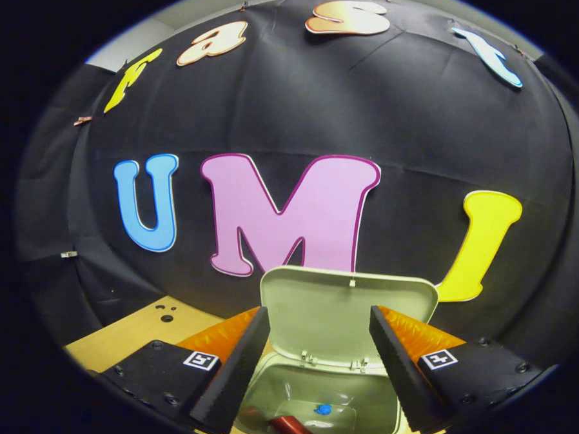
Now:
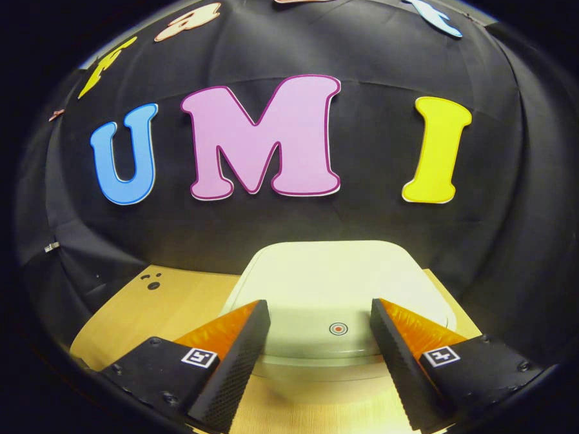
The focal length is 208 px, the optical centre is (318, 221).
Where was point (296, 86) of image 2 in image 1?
[327, 170]
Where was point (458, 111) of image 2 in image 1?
[509, 206]
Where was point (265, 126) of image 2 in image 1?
[290, 217]
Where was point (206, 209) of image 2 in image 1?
[226, 278]
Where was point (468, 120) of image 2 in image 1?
[517, 216]
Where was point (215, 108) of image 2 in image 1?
[235, 182]
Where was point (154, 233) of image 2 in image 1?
[174, 278]
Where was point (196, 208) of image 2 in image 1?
[215, 274]
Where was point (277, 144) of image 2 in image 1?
[301, 239]
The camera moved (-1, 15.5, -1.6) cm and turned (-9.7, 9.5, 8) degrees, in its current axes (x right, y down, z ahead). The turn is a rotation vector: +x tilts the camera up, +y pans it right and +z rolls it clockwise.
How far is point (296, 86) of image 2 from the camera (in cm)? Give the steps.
Same point in image 1: (327, 170)
Lens distortion: too large to triangulate
Depth by eye ≈ 32.4 cm
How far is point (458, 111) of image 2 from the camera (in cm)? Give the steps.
Same point in image 1: (509, 206)
Lens distortion: too large to triangulate
Depth by eye ≈ 33.7 cm
